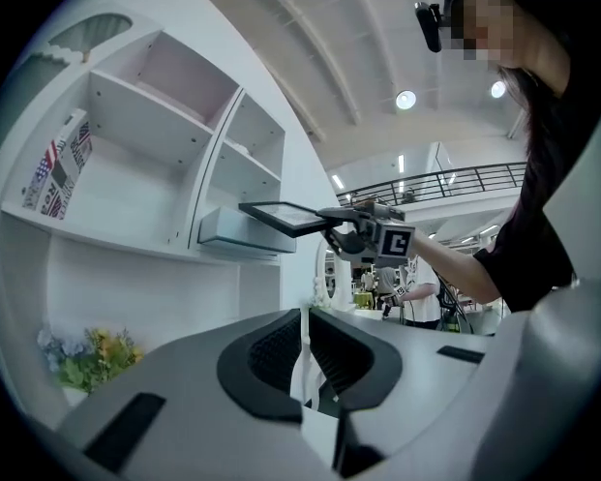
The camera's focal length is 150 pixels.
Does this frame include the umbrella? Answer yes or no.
no
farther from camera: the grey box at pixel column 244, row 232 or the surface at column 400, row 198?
the surface at column 400, row 198
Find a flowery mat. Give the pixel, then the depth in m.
not in this picture
